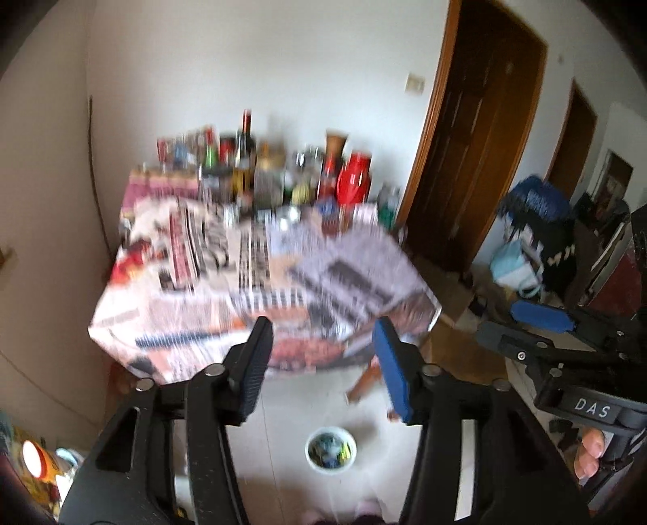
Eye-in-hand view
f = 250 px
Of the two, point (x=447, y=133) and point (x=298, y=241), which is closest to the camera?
point (x=298, y=241)
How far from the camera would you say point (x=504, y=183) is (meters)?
approximately 1.286 m
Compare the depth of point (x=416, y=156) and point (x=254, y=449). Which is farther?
point (x=416, y=156)
